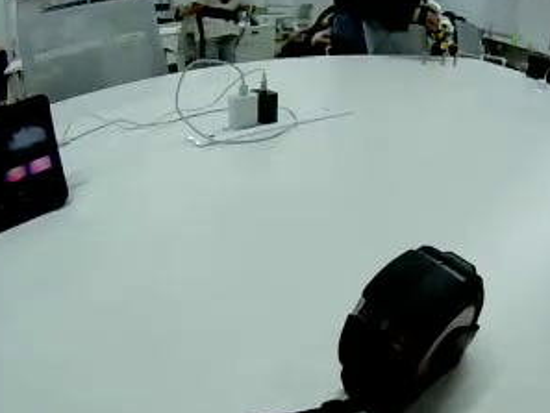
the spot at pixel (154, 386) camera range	22cm
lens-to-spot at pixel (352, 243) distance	35cm
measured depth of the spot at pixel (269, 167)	49cm
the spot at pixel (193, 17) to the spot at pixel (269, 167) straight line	267cm
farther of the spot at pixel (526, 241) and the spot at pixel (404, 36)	the spot at pixel (404, 36)
